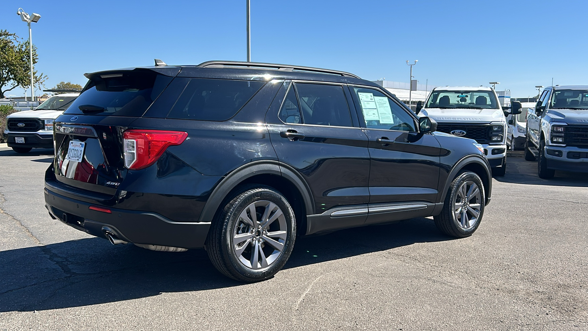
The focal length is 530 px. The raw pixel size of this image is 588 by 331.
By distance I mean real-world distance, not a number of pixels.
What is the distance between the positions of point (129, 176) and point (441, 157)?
3.49 meters

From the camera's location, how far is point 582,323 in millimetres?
3763

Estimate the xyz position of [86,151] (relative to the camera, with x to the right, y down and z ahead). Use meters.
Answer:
(-1.65, -0.11, 4.19)

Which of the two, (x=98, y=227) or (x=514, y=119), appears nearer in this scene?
(x=98, y=227)

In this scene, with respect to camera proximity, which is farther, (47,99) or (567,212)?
(47,99)

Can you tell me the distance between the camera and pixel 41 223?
6405mm

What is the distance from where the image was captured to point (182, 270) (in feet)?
15.5

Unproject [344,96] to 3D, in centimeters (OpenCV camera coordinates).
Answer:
(49, -67, 518)

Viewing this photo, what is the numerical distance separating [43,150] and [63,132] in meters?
14.3

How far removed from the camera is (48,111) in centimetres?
1551

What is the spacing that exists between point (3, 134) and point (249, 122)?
1486cm

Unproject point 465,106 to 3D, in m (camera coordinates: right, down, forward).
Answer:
(4.07, -1.40, 12.71)

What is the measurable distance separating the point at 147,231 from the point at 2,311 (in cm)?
113

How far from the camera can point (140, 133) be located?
3875mm

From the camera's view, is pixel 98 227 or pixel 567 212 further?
pixel 567 212

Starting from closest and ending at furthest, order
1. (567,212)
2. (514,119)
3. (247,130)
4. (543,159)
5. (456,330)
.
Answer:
(456,330)
(247,130)
(567,212)
(543,159)
(514,119)

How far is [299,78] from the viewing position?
4864 mm

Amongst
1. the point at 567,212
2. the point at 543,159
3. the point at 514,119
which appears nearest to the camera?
the point at 567,212

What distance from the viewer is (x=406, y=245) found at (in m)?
5.84

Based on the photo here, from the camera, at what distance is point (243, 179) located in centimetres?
420

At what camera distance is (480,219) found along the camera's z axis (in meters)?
6.41

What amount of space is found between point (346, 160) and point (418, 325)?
68.6 inches

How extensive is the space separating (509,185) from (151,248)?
8.84 meters
